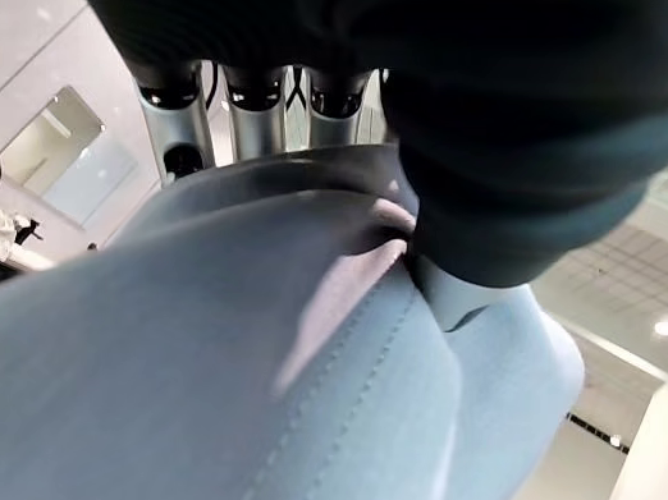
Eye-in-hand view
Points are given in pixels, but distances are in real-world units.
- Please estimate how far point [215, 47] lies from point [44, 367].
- ~6.8 centimetres
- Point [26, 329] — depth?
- ~7.6 centimetres
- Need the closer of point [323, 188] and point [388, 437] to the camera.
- Point [388, 437]
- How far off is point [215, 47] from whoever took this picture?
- ~8.2 centimetres
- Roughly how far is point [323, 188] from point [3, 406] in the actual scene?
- ~7.8 centimetres
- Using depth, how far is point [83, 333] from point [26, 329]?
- ~1.2 centimetres
